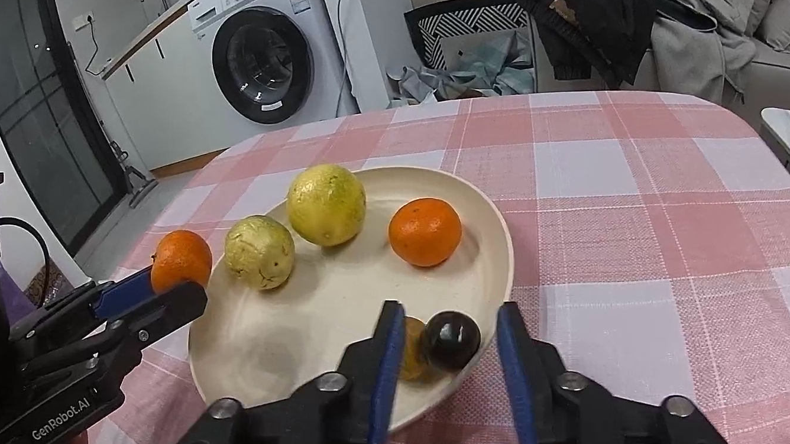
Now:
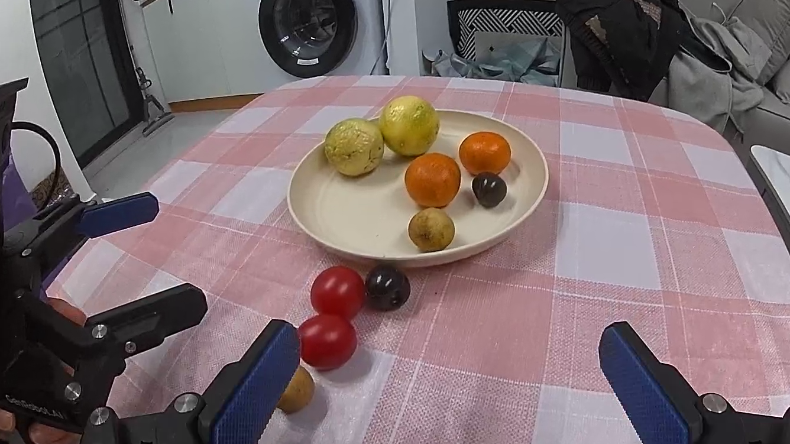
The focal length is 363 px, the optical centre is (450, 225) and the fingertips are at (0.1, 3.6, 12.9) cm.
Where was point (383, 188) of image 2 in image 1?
[303, 303]
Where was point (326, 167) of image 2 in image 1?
[236, 282]
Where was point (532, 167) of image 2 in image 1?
[492, 238]
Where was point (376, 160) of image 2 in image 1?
[280, 271]
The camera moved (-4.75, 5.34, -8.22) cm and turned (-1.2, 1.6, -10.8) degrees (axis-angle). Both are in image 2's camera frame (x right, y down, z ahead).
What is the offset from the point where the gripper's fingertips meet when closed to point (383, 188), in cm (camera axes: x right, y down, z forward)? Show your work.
In image 1: (303, 303)
Lens distortion: too large to triangulate
Depth by eye ≈ 28.3 cm
Right of the camera = (x − centre x) × depth ÷ focal length = (383 − 450) × 28.3 ÷ 363 = -5.2 cm
Down from the camera = (y − centre y) × depth ÷ focal length = (188 − 225) × 28.3 ÷ 363 = -2.9 cm
From the fingertips = (right, down, depth) − fingertips = (-5.2, -2.9, 28.3) − (0.1, 3.6, 12.9) = (-5.3, -6.5, 15.4) cm
If I closed now, would that point be between the fingertips? no
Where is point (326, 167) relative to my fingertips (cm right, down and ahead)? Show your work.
In image 1: (236, 282)
Lens distortion: too large to triangulate
Depth by eye ≈ 30.0 cm
Right of the camera ≈ -10.8 cm
Down from the camera ≈ -5.1 cm
From the fingertips = (right, down, depth) − fingertips = (-10.8, -5.1, 30.0) − (0.1, 3.6, 12.9) = (-10.9, -8.7, 17.1) cm
If I closed now, would that point be between the fingertips? no
